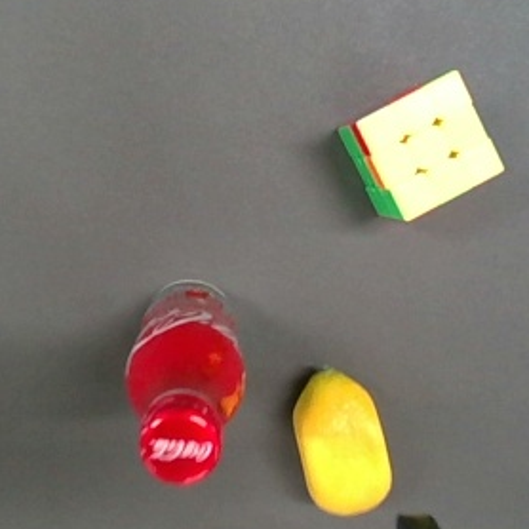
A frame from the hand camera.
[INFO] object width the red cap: 1.1 inches.
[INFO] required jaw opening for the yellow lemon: 1.8 inches.
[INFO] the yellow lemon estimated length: 3.2 inches.
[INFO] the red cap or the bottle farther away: The bottle.
